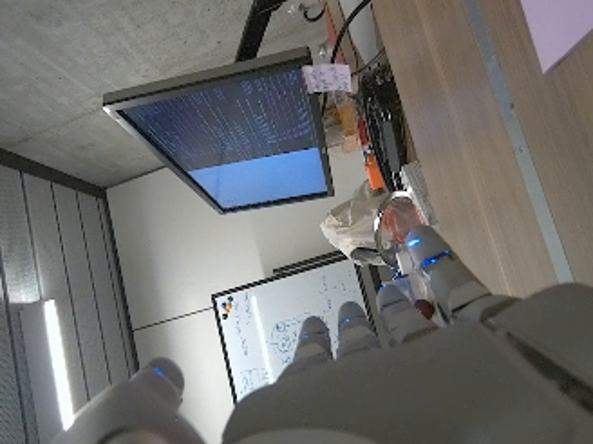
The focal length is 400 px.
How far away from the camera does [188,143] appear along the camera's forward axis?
84.6 centimetres

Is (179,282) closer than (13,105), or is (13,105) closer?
(13,105)

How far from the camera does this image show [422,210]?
66.6 cm

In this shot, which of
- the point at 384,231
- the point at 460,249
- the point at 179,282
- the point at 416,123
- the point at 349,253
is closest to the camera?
the point at 460,249

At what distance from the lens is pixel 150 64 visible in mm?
1570

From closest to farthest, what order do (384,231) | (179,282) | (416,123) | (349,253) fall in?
1. (416,123)
2. (384,231)
3. (349,253)
4. (179,282)

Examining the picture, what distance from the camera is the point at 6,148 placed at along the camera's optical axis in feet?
5.900

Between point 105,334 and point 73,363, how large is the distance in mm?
296

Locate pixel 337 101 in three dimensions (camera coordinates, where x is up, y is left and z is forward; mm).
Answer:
(416, -148, 1576)

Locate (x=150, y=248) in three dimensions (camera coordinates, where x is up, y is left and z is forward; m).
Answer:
(-0.152, 0.902, 2.402)

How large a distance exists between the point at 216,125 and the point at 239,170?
0.222 metres

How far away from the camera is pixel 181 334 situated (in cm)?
228.0

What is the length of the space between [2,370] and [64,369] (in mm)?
225

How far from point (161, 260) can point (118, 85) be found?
105.2 centimetres

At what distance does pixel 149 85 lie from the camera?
0.683m

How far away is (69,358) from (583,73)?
6.950 feet

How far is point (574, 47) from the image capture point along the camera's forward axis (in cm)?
19.0

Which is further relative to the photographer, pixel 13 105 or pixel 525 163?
pixel 13 105

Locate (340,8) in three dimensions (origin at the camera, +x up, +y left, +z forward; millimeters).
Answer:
(531, -115, 1141)

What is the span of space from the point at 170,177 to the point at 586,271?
2435 millimetres

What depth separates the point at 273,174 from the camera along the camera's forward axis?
1.052 m

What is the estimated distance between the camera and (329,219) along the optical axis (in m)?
1.433

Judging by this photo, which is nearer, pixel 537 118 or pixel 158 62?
pixel 537 118
